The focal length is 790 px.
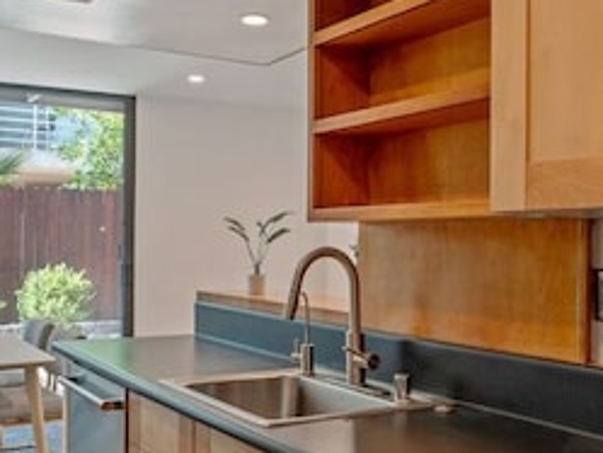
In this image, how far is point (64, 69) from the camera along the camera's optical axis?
4823mm

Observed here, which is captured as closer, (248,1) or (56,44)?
(248,1)

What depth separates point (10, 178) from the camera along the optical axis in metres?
5.40

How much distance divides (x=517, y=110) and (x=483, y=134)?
0.52 meters

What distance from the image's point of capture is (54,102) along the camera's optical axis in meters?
5.57

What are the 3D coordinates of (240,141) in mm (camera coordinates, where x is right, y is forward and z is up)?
(-484, 6293, 673)

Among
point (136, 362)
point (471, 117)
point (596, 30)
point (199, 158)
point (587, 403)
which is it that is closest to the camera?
point (596, 30)

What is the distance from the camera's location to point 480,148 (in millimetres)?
2097

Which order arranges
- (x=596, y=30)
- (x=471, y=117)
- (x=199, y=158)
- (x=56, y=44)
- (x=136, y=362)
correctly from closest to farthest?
(x=596, y=30) < (x=471, y=117) < (x=136, y=362) < (x=56, y=44) < (x=199, y=158)

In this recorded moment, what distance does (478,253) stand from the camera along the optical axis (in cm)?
206

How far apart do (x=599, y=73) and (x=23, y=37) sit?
11.0 ft

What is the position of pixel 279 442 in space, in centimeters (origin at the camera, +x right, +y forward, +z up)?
(-5, 166, -45)

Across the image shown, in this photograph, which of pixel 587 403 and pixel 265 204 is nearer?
pixel 587 403

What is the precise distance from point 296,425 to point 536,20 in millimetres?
1001

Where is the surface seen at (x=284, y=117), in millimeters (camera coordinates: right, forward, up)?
(-142, 6479, 890)

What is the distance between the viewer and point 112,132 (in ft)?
19.1

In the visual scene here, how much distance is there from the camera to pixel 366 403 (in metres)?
2.16

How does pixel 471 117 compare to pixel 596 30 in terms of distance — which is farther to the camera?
pixel 471 117

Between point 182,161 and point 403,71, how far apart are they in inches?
153

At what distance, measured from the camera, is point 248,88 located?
5.50m

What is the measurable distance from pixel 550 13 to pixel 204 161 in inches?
187

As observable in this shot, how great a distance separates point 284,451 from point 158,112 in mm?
4599

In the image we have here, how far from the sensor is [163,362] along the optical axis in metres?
2.69
